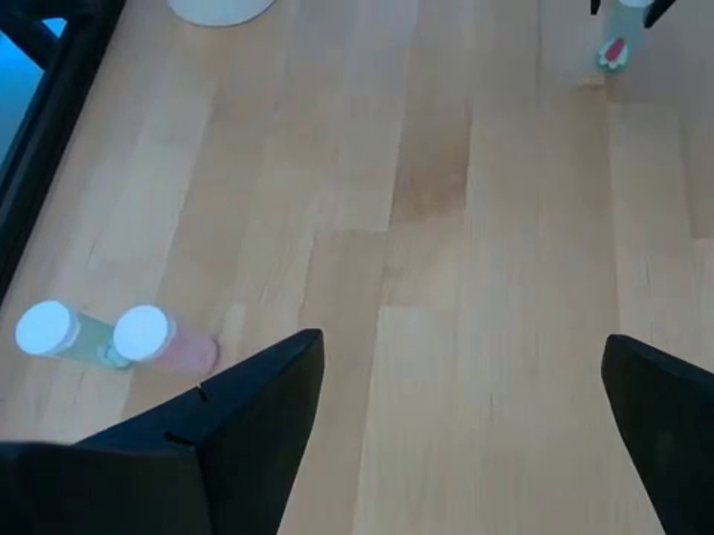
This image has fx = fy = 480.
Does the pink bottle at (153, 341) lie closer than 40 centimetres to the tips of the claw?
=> yes
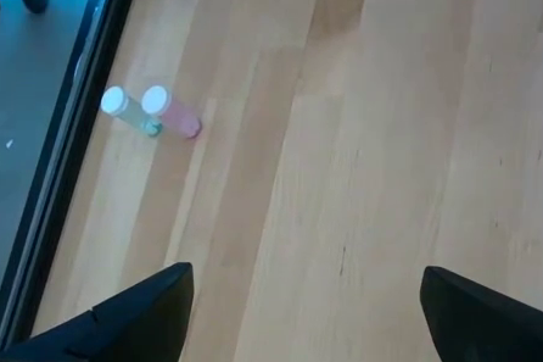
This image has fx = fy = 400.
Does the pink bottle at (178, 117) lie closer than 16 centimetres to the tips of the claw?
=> no
